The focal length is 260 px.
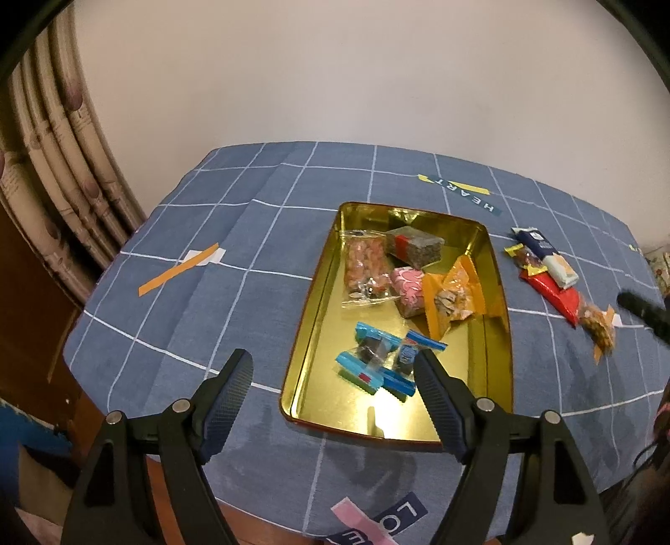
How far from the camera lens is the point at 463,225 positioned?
0.272 m

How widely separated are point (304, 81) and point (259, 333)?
0.480 m

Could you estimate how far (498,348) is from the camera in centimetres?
19.4

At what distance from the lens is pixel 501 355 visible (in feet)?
0.611

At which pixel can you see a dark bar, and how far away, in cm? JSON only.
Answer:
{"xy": [415, 247], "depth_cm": 24.8}

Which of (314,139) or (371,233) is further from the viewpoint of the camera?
(314,139)

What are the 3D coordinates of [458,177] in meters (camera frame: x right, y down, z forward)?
(0.232, -0.200, 0.413)

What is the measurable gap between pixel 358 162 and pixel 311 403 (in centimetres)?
41.1

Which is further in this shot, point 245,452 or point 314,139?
point 314,139

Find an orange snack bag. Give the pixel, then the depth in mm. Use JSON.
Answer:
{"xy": [454, 294], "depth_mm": 224}

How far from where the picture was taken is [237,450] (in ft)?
0.596

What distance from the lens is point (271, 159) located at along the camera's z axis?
47.2 cm

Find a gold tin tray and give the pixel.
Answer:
(318,302)

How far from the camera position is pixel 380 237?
29.1 cm

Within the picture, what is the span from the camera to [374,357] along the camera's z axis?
204mm

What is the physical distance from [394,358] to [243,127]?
58.5cm

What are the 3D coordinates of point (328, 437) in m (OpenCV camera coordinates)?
(-0.004, 0.127, 0.189)

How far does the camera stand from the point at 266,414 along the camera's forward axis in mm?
202

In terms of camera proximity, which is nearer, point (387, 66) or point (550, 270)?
point (550, 270)

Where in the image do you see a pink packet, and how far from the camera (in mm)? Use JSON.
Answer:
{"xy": [408, 287], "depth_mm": 243}

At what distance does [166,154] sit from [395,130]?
64.1cm
